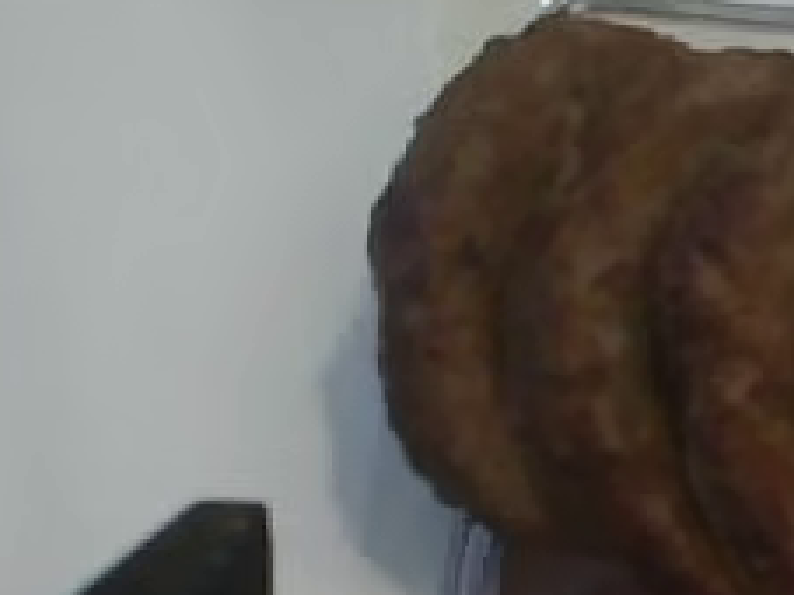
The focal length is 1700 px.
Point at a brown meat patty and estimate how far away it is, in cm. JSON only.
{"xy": [543, 103], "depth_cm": 25.7}
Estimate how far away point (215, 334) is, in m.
0.324
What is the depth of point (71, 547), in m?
0.318
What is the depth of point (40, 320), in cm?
32.9
